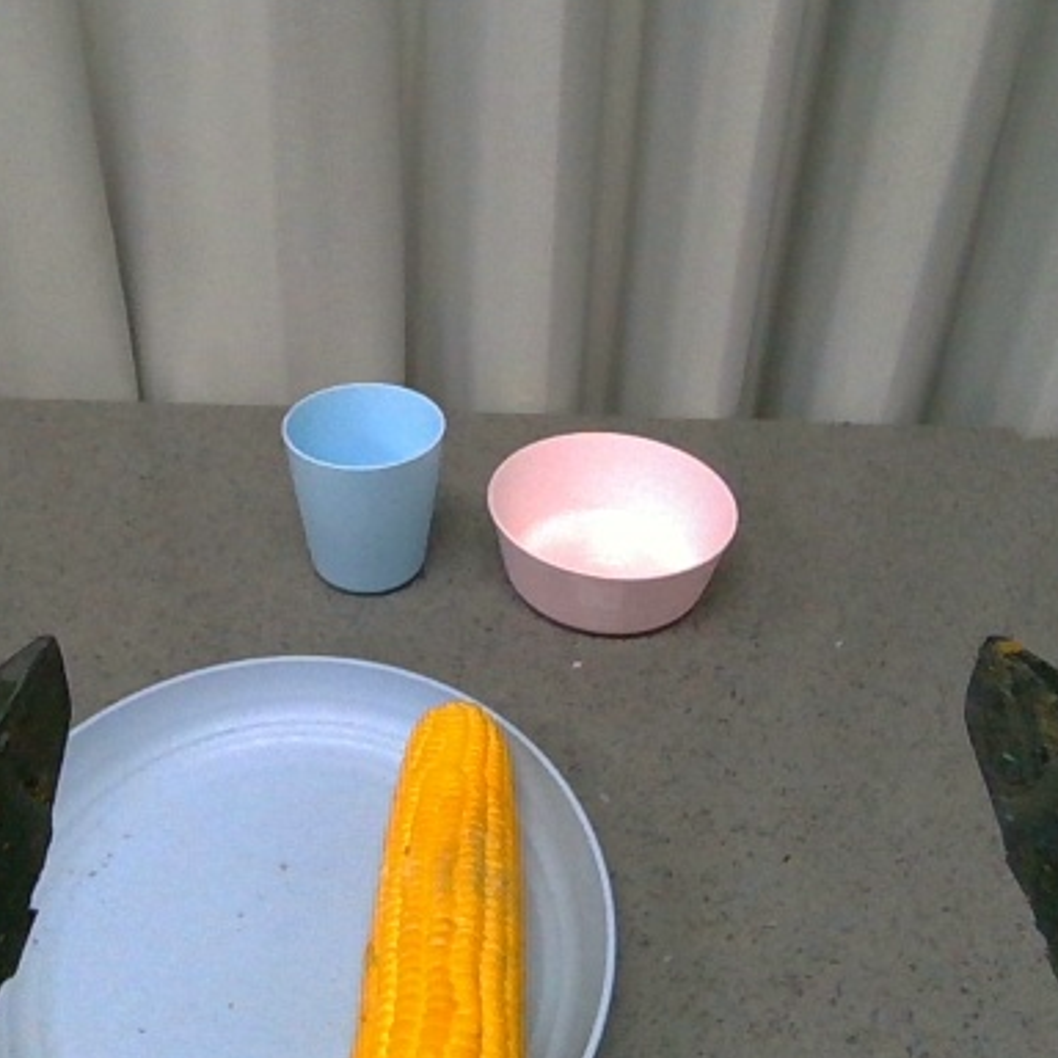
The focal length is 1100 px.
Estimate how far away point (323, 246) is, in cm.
65.3
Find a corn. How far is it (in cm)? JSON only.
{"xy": [444, 896], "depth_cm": 33.8}
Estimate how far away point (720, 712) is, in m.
0.477
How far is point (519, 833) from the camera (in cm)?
39.8
